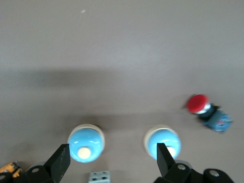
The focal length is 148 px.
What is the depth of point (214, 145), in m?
0.30
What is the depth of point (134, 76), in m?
0.26
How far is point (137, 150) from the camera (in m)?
0.28
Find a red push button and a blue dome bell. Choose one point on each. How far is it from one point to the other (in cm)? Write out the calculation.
Red push button: at (198, 103), depth ~ 25.3 cm
Blue dome bell: at (86, 143), depth ~ 23.1 cm
Offset in the image plane ~ 19.7 cm
Depth offset = 25.3 - 23.1 = 2.2 cm
Straight-line distance = sqrt(offset in the image plane**2 + depth offset**2) = sqrt(19.7**2 + 2.2**2) = 19.8 cm
